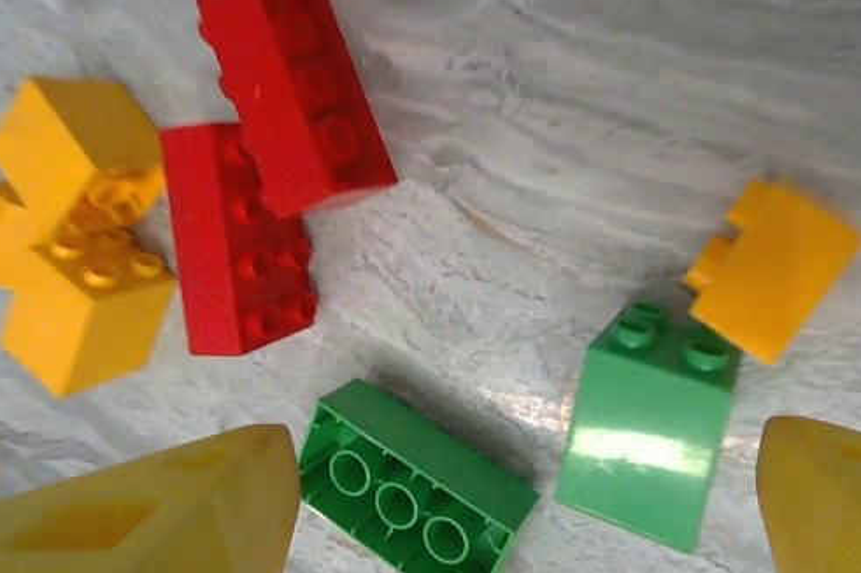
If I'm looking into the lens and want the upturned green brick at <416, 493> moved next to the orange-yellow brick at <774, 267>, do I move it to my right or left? left
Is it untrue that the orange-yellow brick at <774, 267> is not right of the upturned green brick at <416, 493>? yes
